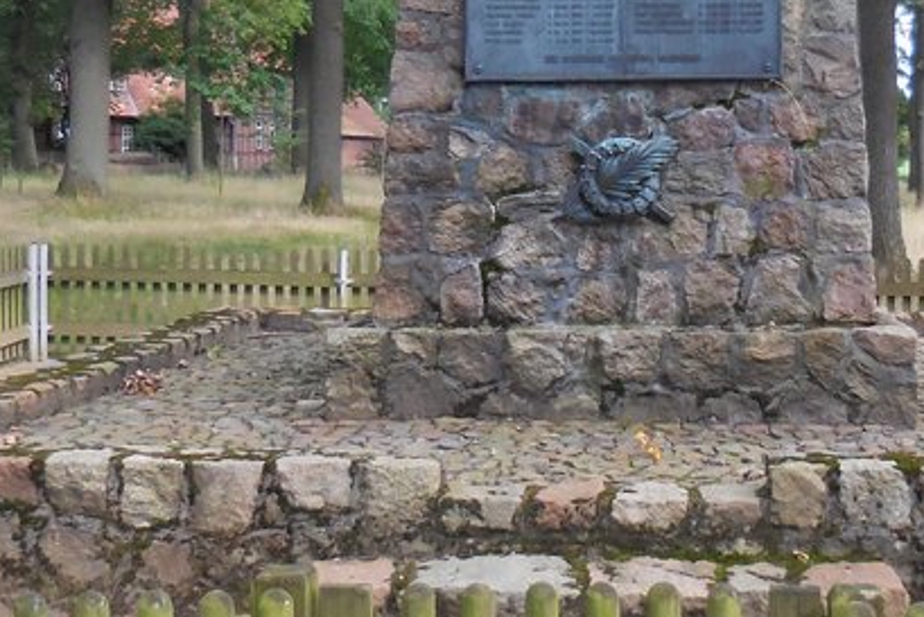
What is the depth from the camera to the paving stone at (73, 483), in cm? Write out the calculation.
Edges: (44, 482), (111, 482)
True span across the line of sight ≈ 24.9 cm
Span in the image = 111 − 44 = 67 px
Focal length ≈ 1250 px
Distance = focal length × true span ÷ span in the image = 1250 × 24.9 ÷ 67 = 464.6 cm
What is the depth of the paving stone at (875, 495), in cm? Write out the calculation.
Edges: (838, 495), (913, 495)
True span across the line of sight ≈ 27.0 cm
Span in the image = 913 − 838 = 75 px
Distance = focal length × true span ÷ span in the image = 1250 × 27.0 ÷ 75 = 450.0 cm
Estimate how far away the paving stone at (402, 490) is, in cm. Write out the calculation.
Edges: (361, 491), (442, 491)
True span across the line of sight ≈ 29.8 cm
Span in the image = 442 − 361 = 81 px
Distance = focal length × true span ÷ span in the image = 1250 × 29.8 ÷ 81 = 459.9 cm
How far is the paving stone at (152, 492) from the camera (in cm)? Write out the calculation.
Edges: (152, 455), (152, 529)
True span across the line of sight ≈ 27.4 cm
Span in the image = 529 − 455 = 74 px
Distance = focal length × true span ÷ span in the image = 1250 × 27.4 ÷ 74 = 462.8 cm
